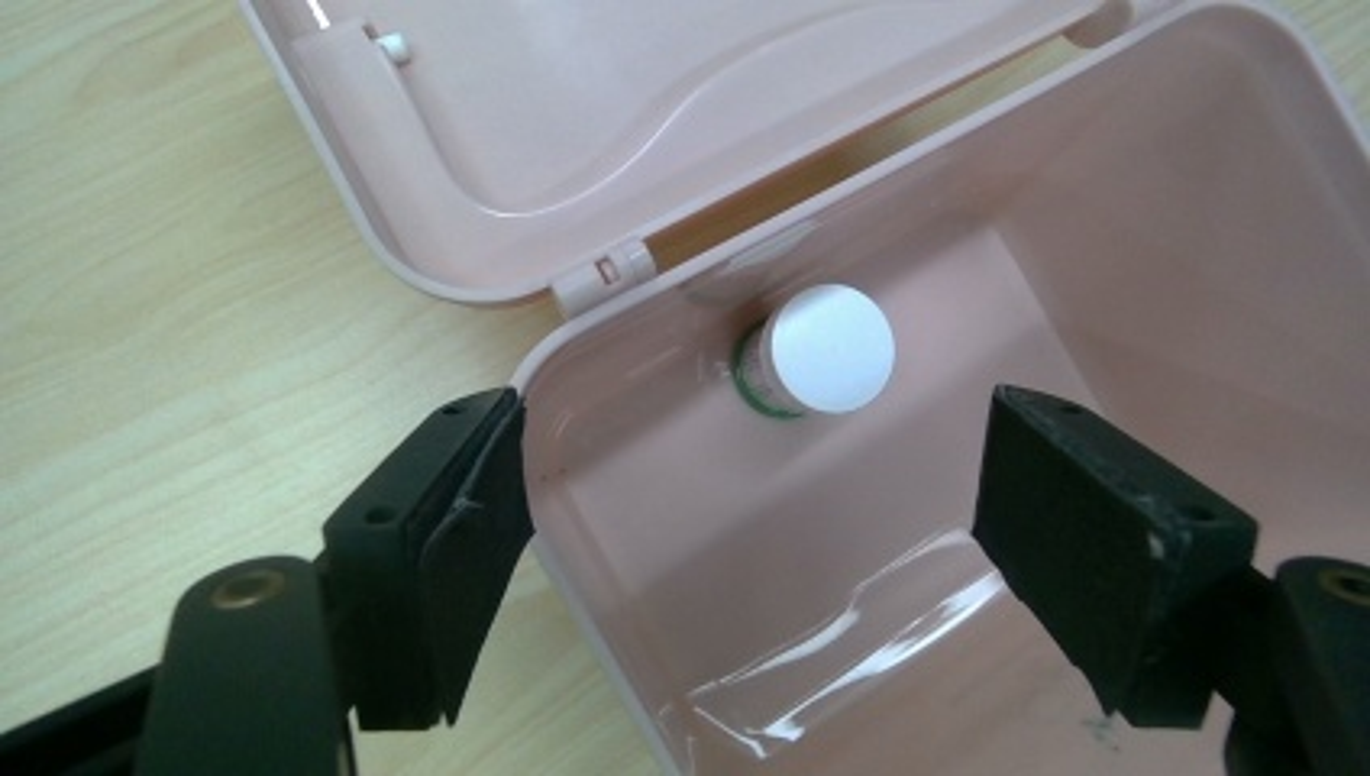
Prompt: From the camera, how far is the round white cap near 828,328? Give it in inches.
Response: Around 8.4 inches

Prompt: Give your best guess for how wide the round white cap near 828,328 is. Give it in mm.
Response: Around 40 millimeters

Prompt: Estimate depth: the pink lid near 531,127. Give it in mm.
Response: Around 169 millimeters

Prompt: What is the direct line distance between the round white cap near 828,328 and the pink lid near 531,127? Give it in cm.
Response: Around 10.3 centimeters

